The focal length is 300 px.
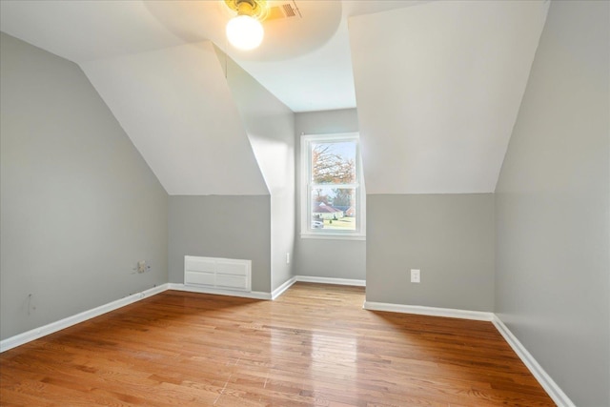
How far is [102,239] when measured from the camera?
300cm

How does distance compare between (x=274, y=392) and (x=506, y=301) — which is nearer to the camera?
(x=274, y=392)

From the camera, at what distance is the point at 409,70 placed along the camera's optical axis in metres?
2.20

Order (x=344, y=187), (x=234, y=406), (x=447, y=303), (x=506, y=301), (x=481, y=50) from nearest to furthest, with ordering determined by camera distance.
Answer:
1. (x=234, y=406)
2. (x=481, y=50)
3. (x=506, y=301)
4. (x=447, y=303)
5. (x=344, y=187)

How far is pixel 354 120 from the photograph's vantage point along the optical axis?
4.03 meters

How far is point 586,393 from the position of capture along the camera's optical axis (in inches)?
56.0

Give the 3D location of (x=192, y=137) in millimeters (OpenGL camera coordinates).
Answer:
(-1180, 687, -3107)

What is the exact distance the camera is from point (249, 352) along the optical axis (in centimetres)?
226

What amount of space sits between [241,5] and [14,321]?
285cm

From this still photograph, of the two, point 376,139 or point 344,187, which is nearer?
point 376,139

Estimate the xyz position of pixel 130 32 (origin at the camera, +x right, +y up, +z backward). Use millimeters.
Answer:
(-1286, 1254, -2186)

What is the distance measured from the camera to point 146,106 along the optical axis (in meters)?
2.94

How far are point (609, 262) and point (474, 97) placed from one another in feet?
4.79

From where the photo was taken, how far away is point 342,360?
7.02 feet

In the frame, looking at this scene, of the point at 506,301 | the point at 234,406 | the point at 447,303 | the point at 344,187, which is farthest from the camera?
the point at 344,187

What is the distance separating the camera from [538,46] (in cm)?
191

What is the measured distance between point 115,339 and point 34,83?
7.19ft

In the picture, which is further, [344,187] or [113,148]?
[344,187]

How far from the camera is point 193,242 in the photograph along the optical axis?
378 cm

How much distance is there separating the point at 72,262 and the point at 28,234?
0.47 metres

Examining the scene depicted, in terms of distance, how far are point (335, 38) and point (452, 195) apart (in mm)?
1836

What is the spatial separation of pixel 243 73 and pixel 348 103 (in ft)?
4.89

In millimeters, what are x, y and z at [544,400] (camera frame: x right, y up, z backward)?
(1370, -1128, -1699)
